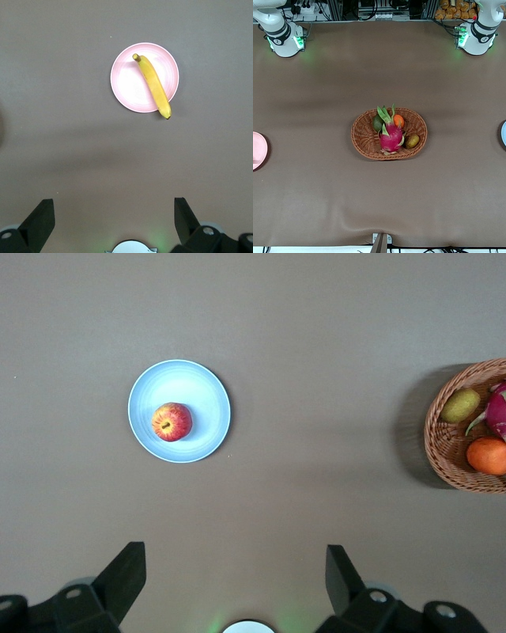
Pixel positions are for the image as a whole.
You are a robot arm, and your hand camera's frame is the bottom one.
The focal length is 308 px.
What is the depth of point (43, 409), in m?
0.62
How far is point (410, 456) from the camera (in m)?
0.62
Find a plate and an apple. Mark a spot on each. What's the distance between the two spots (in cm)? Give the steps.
Plate: at (204, 387), depth ≈ 60.0 cm
Apple: at (172, 422), depth ≈ 55.3 cm
Offset across the image ≈ 8.9 cm
Depth offset = 60.0 - 55.3 = 4.7 cm
Distance = sqrt(offset across the image^2 + depth offset^2) = sqrt(8.9^2 + 4.7^2) = 10.1 cm
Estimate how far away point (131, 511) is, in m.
0.66
